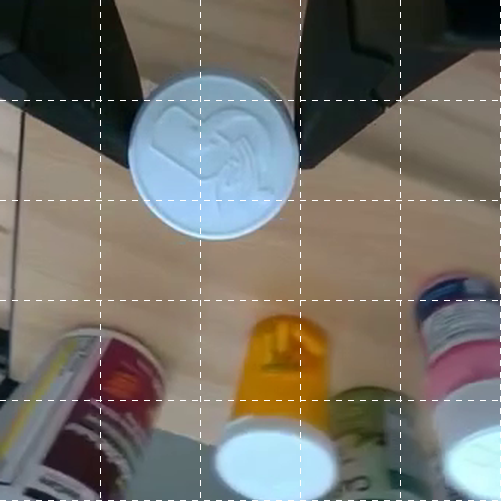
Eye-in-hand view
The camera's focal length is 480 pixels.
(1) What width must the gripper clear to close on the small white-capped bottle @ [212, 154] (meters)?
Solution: Somewhere near 0.033 metres.
